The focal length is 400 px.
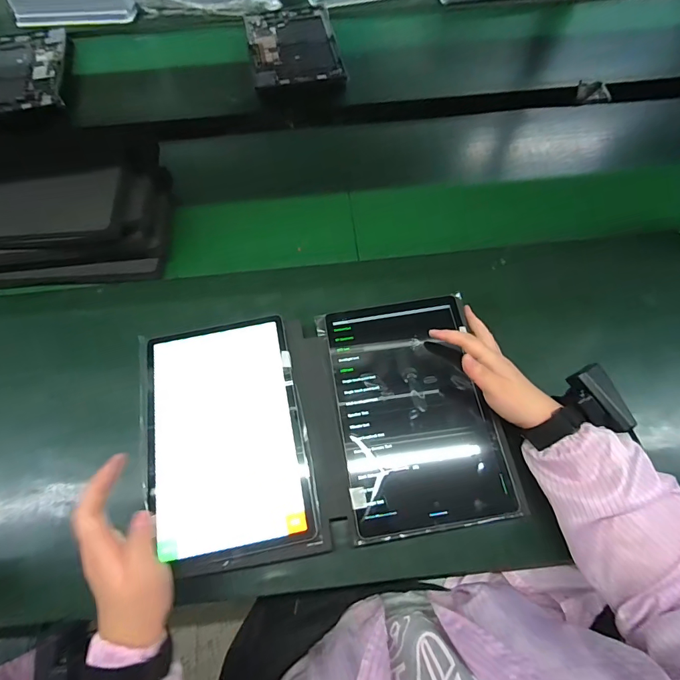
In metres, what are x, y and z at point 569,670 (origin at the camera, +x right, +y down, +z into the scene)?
(0.150, 0.216, 0.260)

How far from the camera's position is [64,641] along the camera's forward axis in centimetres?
32.1

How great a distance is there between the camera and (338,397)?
0.454 m

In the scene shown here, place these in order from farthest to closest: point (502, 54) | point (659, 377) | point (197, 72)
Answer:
1. point (502, 54)
2. point (197, 72)
3. point (659, 377)

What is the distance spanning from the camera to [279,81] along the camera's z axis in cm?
71.6

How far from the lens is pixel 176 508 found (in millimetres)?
418

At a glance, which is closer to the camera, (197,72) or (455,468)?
(455,468)

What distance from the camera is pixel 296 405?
45.1cm

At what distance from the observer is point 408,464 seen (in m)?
0.424

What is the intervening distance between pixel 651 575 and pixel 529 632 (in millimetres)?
140

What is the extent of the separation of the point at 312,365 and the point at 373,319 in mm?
98

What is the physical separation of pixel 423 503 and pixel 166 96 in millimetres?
876

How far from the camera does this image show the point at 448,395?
0.453 meters

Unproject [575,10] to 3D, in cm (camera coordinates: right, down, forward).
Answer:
(52.0, -72.7, 87.9)

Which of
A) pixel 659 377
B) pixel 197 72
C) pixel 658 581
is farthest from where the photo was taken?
pixel 197 72

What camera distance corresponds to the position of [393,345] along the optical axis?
0.477 metres

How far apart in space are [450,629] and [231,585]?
21.8cm

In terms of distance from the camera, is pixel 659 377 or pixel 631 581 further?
pixel 659 377

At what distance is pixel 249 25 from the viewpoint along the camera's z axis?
0.799 metres

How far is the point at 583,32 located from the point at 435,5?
1.144 feet

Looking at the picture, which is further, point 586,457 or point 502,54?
point 502,54

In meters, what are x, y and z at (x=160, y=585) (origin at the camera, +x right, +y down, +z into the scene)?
(-0.146, 0.200, 0.325)

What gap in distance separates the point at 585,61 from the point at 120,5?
106.3cm
